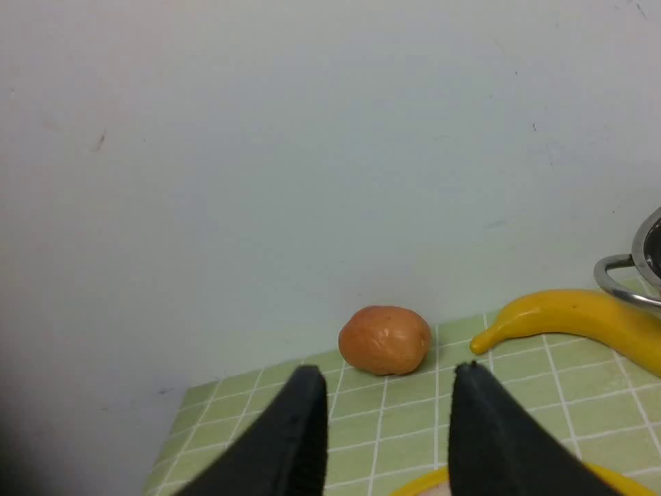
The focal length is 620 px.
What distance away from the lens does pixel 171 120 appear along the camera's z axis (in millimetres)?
476

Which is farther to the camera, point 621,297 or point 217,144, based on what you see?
point 217,144

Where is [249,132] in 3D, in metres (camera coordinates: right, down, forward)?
(-0.060, -0.086, 0.473)

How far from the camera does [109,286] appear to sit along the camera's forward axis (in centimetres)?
54.4

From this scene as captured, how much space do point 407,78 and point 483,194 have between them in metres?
0.106

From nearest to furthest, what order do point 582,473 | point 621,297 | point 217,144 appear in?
point 582,473 < point 621,297 < point 217,144

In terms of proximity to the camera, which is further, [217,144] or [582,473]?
[217,144]

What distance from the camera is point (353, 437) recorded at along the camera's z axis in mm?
431

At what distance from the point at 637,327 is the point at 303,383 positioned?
34.7 centimetres

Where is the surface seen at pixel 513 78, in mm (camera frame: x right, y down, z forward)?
(129, -119, 432)

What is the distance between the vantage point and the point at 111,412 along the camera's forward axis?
23.70 inches

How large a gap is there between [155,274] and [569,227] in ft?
1.116

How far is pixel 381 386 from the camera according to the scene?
47.4 centimetres

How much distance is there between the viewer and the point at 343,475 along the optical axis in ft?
1.314

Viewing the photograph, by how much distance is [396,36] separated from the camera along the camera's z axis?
43.0cm

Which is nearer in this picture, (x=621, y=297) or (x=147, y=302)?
(x=621, y=297)

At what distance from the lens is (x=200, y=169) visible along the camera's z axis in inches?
19.28

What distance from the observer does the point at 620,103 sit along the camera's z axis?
1.412 feet

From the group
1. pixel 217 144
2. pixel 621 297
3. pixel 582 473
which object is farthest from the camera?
pixel 217 144

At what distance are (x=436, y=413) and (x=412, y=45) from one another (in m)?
0.255

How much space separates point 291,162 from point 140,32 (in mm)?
137

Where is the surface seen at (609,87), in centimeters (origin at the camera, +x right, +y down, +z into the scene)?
(19.6, -11.3, 42.7)

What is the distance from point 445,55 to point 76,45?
26.2cm
